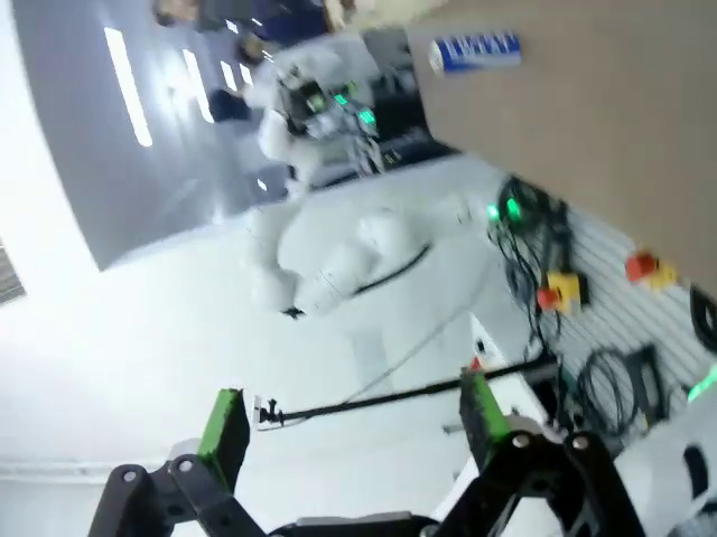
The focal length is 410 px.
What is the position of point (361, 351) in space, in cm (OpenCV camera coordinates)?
(1.8, 44.6, 234.0)

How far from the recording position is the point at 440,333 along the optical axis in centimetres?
231.8

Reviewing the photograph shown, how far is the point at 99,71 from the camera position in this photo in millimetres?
2169

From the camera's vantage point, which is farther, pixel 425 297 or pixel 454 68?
pixel 425 297

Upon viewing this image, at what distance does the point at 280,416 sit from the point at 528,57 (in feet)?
2.43

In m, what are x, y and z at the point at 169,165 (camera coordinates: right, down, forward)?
(-1.647, -0.974, 3.148)

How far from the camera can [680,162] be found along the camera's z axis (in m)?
0.28

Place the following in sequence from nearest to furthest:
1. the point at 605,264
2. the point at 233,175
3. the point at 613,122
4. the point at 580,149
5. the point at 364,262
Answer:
1. the point at 613,122
2. the point at 580,149
3. the point at 605,264
4. the point at 364,262
5. the point at 233,175

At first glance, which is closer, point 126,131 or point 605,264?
point 605,264

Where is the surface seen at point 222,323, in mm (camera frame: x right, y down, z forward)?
(-760, 266, 2148)

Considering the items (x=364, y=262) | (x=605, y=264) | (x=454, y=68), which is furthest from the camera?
(x=364, y=262)

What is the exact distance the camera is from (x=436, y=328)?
231.8 centimetres

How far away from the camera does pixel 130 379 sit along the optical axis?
2279mm

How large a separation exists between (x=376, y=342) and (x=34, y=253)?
217.2 centimetres

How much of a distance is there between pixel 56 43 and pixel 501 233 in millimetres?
2698

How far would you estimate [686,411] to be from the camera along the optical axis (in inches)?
12.70

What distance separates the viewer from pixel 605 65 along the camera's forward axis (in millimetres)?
335

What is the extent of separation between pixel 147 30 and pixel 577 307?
13.582ft

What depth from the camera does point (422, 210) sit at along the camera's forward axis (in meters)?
0.99

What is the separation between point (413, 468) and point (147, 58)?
4231mm

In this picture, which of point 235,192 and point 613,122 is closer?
point 613,122

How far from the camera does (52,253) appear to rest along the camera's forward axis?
6.114 ft

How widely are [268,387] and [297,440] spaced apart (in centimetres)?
60.5
